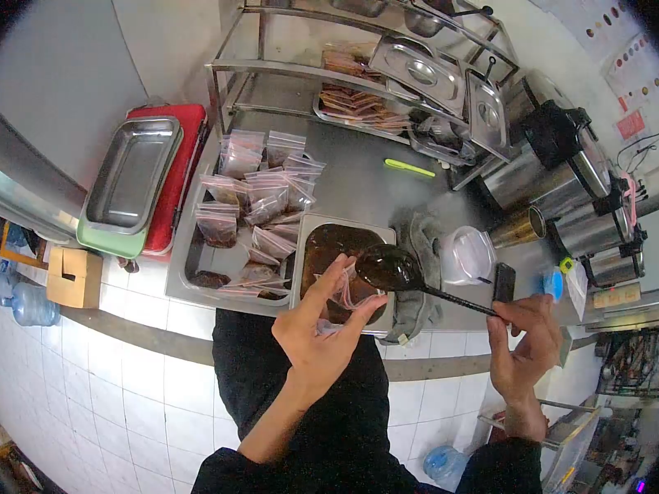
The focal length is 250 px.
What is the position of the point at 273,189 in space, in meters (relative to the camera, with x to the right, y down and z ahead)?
(-0.096, -0.100, 0.426)

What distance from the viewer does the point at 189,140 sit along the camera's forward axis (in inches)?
17.49

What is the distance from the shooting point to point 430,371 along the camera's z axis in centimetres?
130.3

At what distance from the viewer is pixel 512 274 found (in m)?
0.547

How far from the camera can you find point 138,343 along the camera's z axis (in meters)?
1.003

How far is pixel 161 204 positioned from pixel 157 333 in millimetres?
988

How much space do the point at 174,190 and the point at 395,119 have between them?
479 mm

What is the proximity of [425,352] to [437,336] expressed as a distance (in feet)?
0.374

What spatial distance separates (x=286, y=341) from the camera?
0.687 ft

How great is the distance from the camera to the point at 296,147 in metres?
0.435

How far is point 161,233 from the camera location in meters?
0.409

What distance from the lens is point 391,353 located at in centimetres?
122.8

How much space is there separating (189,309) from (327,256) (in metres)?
1.039

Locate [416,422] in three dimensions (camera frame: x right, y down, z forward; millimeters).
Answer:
(541, 1067, 1204)

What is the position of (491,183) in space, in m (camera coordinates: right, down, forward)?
(0.433, -0.174, 0.561)

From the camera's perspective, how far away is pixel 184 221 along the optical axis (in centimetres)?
41.8

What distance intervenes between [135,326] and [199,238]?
108.8cm
